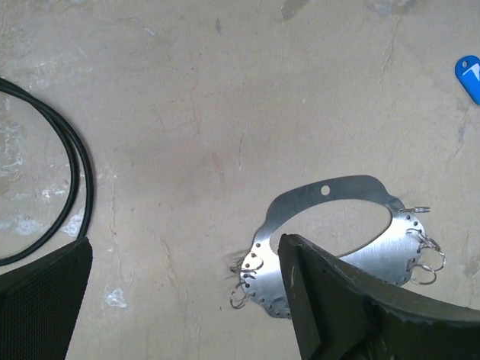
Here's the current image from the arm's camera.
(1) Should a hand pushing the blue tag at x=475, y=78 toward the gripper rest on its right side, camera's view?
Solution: yes
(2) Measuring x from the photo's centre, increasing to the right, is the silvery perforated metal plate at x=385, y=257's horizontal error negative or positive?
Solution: positive
